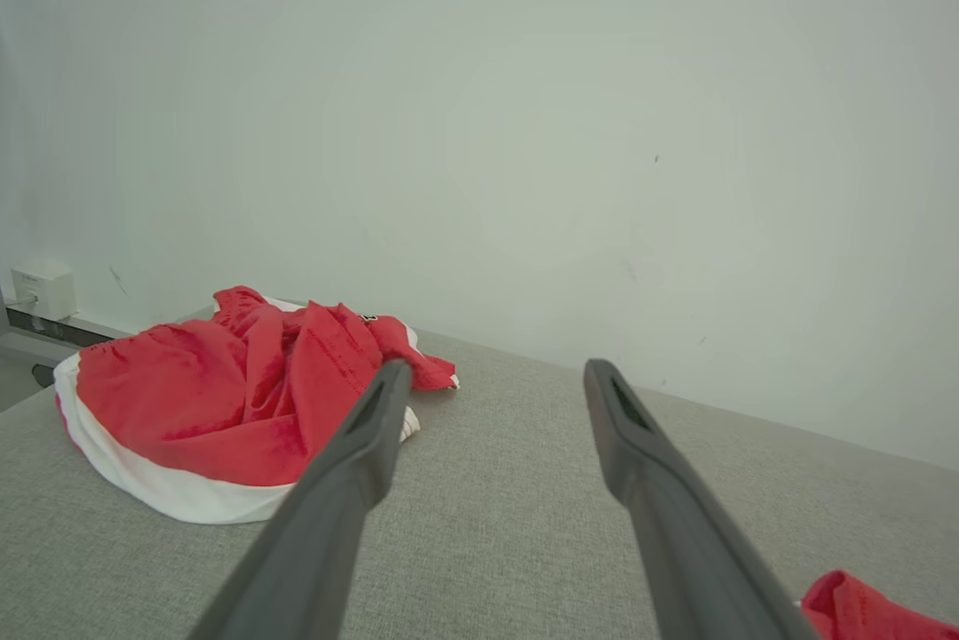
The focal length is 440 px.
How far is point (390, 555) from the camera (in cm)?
22.1
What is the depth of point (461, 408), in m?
0.345
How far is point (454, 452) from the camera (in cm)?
29.6
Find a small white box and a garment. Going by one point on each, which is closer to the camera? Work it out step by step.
Small white box: at (42, 276), depth ≈ 75.0 cm
Garment: at (203, 403), depth ≈ 24.7 cm
Comparison: 24.7 < 75.0
Answer: garment
